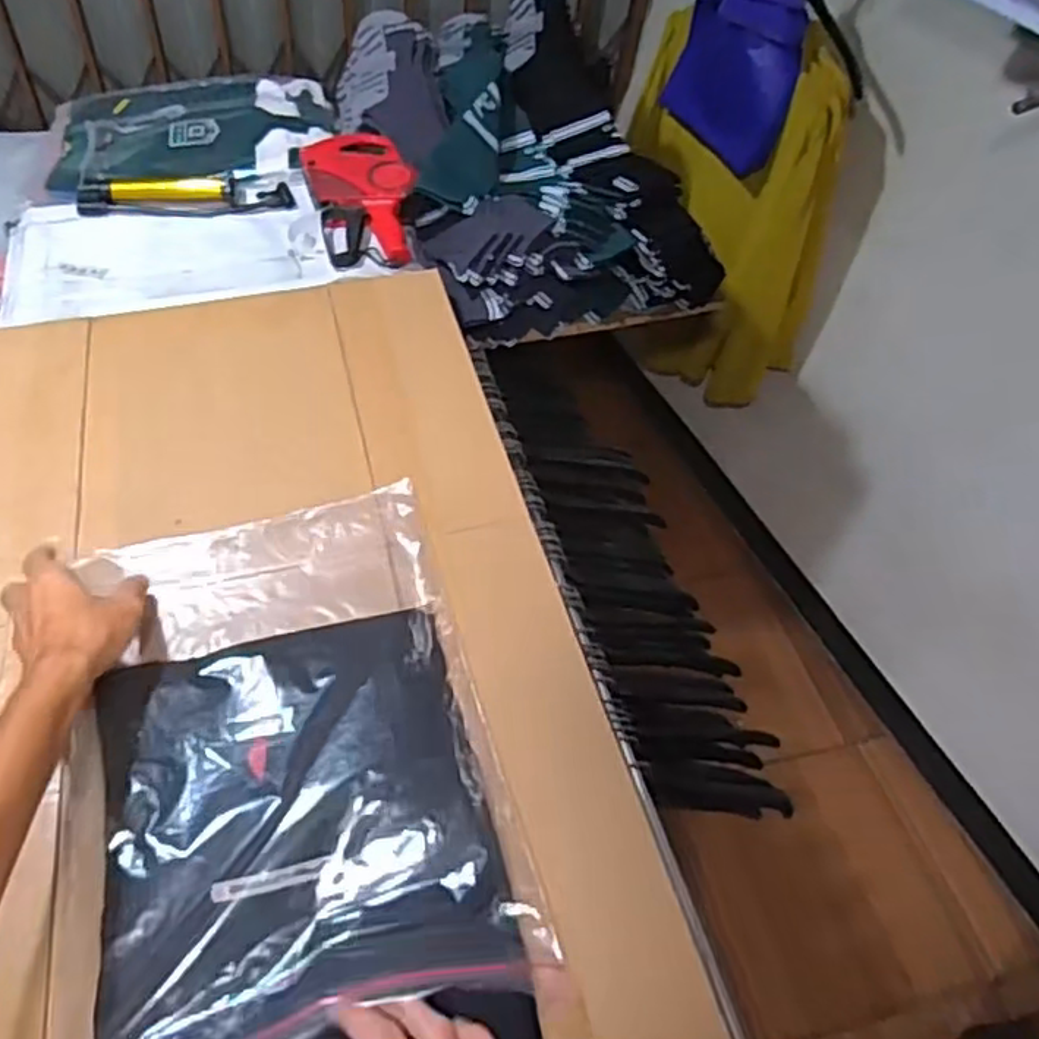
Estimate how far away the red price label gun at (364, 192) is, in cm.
102.1
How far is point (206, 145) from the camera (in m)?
1.135
